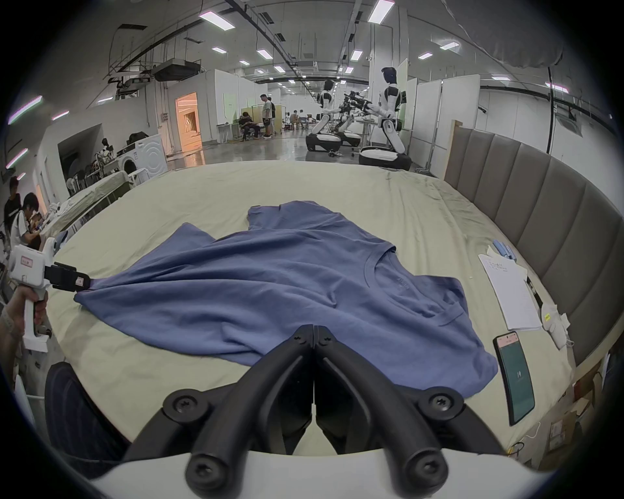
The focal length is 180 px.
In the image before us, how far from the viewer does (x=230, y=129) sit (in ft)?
18.822

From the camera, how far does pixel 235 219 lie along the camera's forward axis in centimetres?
42.8

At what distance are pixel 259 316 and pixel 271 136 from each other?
7.371 m

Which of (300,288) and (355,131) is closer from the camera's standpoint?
(300,288)

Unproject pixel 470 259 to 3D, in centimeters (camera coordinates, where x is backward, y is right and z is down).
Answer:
(-32.9, 36.9, 2.2)

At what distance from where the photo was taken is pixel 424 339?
19.2 cm

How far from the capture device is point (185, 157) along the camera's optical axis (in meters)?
4.399

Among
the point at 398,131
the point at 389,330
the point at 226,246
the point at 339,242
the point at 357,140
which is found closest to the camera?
the point at 389,330

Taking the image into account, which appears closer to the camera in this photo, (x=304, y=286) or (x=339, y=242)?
(x=304, y=286)

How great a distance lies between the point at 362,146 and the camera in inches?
161.65

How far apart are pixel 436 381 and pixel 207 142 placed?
824.7cm

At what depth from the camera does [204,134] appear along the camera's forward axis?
17.997 feet

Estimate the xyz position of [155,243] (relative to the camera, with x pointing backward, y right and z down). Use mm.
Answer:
(-350, -388, -17)

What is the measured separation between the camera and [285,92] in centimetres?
563.5

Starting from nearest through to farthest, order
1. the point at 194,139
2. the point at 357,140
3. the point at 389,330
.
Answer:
the point at 389,330
the point at 357,140
the point at 194,139

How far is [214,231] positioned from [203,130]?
309.34 inches

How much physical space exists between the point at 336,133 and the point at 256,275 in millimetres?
4968

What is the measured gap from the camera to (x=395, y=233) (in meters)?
0.398

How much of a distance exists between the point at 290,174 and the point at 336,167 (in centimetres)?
25.5

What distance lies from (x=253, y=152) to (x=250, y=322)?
451.5 cm

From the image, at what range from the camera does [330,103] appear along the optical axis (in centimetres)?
283.6

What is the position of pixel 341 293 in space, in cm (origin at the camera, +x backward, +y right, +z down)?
(-25.3, 4.2, 6.1)

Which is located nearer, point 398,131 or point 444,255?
point 444,255
